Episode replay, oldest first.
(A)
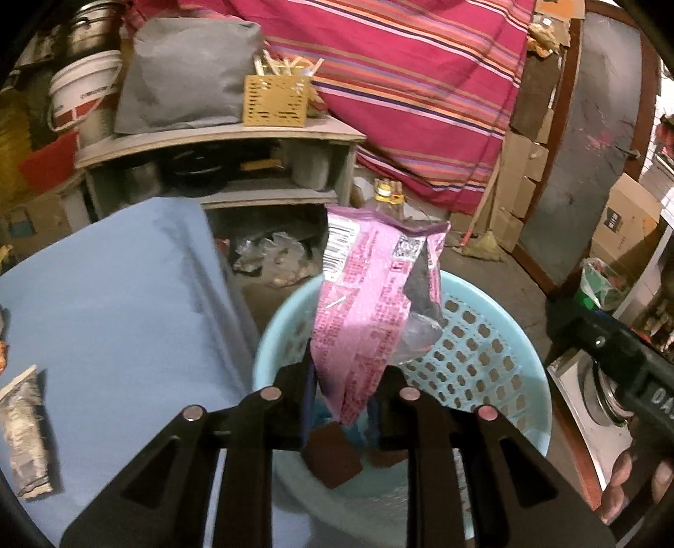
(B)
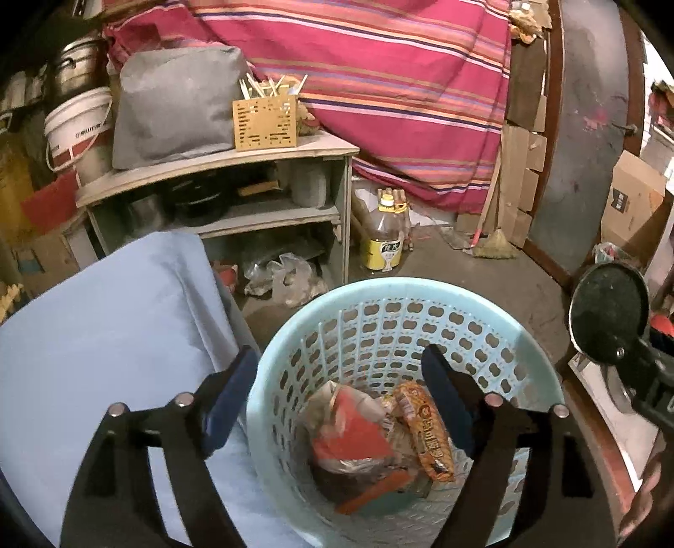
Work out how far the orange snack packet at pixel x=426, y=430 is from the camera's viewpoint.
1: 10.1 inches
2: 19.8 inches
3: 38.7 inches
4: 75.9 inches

1

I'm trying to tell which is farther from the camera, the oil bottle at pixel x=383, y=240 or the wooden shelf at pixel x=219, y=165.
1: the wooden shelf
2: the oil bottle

2

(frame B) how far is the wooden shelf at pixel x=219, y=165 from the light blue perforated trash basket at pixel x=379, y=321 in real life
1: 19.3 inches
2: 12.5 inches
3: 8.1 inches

1

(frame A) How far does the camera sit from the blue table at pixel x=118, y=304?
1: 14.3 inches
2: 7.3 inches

2

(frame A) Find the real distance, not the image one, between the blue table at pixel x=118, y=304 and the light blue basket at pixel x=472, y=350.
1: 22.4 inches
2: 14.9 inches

2

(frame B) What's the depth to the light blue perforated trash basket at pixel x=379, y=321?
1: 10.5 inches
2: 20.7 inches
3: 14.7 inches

1

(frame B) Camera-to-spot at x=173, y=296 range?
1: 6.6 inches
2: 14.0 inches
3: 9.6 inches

3

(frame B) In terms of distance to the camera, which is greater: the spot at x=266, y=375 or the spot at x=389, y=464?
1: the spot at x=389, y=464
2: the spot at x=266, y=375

1

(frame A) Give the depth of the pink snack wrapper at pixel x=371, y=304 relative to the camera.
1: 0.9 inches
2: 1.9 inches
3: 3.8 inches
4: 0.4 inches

3

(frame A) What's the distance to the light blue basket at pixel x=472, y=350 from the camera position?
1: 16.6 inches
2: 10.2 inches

2

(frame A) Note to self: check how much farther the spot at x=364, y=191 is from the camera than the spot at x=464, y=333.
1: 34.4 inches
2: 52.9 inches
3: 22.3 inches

1

